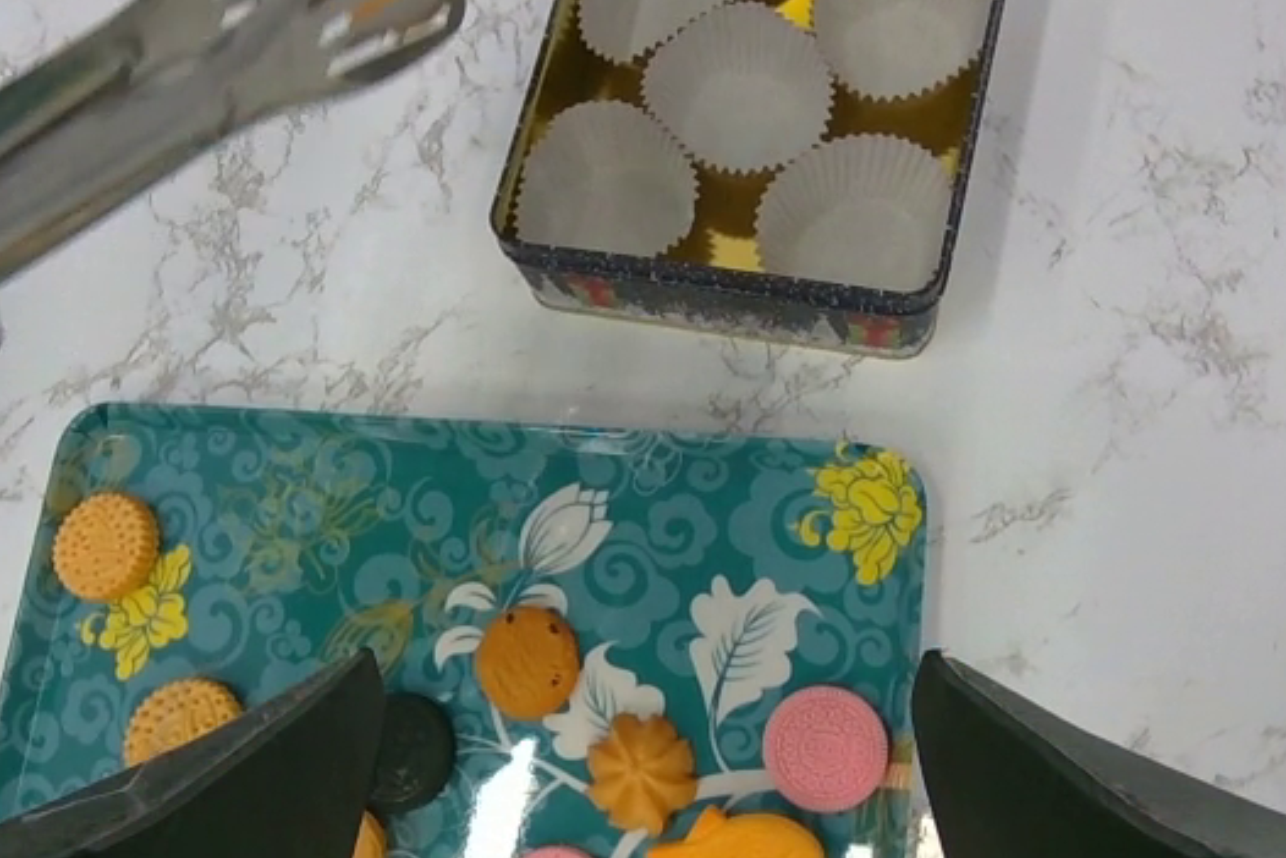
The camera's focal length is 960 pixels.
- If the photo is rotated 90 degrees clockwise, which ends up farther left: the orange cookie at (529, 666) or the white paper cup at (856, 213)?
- the orange cookie
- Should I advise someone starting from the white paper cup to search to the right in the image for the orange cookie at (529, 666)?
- no
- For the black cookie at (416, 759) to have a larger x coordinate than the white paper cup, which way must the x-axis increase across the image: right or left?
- left
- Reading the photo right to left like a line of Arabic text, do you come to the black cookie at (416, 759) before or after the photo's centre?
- after
